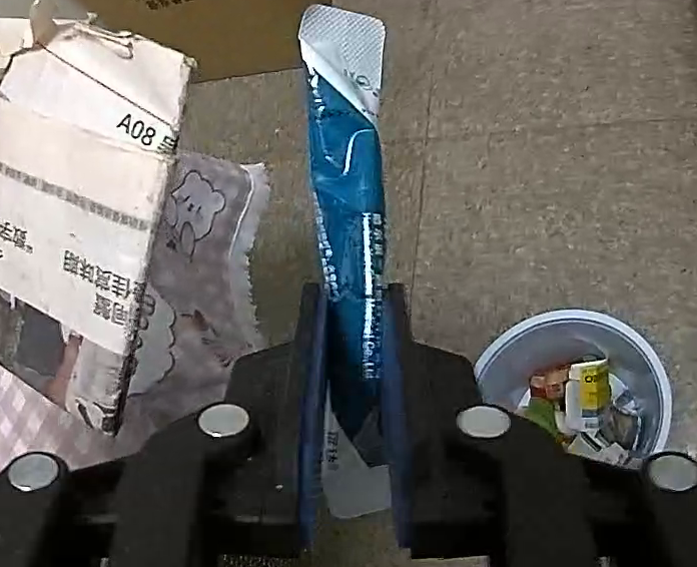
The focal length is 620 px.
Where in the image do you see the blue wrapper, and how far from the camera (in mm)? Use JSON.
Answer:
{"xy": [344, 171], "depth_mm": 122}

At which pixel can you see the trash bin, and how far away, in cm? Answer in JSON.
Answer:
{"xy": [572, 391], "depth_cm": 81.5}

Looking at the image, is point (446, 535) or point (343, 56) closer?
point (446, 535)

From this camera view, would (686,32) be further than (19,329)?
Yes

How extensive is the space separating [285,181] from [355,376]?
1.143 m

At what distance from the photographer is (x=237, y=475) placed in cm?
8.1

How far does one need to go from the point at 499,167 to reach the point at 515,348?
43.3 cm

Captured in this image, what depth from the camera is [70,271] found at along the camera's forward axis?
15.2cm

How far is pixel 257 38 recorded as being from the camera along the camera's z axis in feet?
4.042

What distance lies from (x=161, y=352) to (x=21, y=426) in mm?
119

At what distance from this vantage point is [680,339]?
857 mm

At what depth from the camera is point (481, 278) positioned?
102.0cm

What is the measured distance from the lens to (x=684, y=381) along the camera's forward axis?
2.749 ft

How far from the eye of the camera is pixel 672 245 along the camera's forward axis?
90.1cm

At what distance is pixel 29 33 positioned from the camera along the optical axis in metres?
0.152

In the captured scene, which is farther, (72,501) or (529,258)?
(529,258)

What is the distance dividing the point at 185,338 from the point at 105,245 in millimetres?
275

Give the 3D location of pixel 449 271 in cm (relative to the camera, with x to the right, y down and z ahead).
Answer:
(17.1, -1.8, 104.7)

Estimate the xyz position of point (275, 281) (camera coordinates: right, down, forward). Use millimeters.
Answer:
(-137, -2, 1169)
